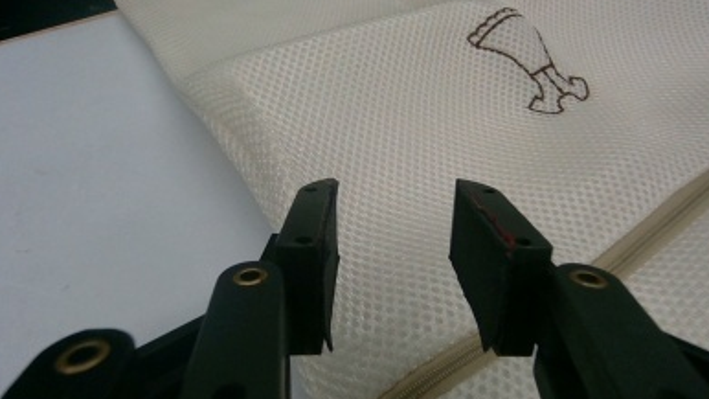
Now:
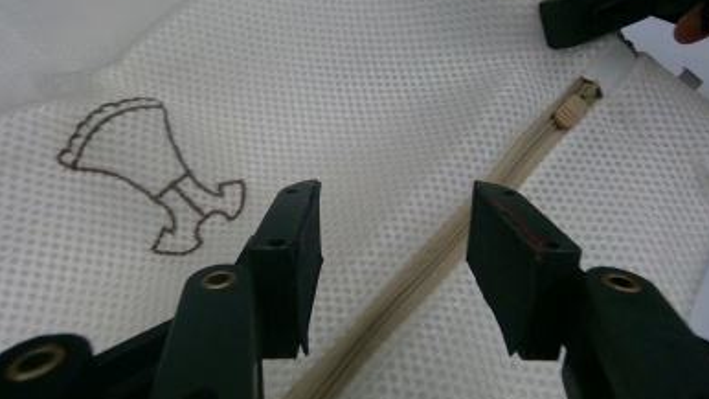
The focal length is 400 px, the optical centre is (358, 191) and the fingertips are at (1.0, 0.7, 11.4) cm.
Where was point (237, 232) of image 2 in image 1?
[588, 109]
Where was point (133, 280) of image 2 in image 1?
[515, 121]
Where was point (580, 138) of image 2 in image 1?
out of view
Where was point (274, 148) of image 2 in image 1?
[610, 57]
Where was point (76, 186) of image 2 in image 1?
[479, 57]
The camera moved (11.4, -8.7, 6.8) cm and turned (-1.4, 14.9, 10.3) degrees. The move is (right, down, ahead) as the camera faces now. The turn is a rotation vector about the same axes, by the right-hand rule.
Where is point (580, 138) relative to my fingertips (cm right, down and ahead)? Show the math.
In image 1: out of view, so can't triangulate
Estimated depth: about 18.0 cm
Right of the camera = (x - centre x) * depth / focal length = (580 - 358) * 18.0 / 400 = 10.0 cm
Down from the camera = (y - centre y) * depth / focal length = (138 - 191) * 18.0 / 400 = -2.4 cm
Offset = (right, down, depth) - fingertips = (10.0, -2.4, 18.0) - (1.0, 0.7, 11.4) = (9.0, -3.1, 6.6) cm
Would closing now pinch that exact spot? no
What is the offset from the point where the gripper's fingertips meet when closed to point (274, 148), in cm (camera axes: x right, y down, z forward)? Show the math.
In image 1: (610, 57)
Lens distortion: small
Without the rotation = (610, 57) rotated by (1.4, -14.9, -10.3) degrees = (460, 31)
Parallax in x = 460 - 274 = 186 px
Pixels from centre = 460 - 358 = 102 px
Depth = (focal length * move right - pixels from centre * move ahead) / parallax = (400 * 11.4 - 102 * 6.8) / 186 = (4560 - 693.6) / 186 = 3866.4 / 186 = 20.8 cm
Right of the camera = (x - centre x) * depth / focal length = (274 - 358) * 20.8 / 400 = -4.4 cm
Down from the camera = (y - centre y) * depth / focal length = (148 - 191) * 20.8 / 400 = -2.2 cm
Offset = (right, down, depth) - fingertips = (-4.4, -2.2, 20.8) - (1.0, 0.7, 11.4) = (-5.4, -2.9, 9.4) cm
Would closing now pinch that exact spot? no
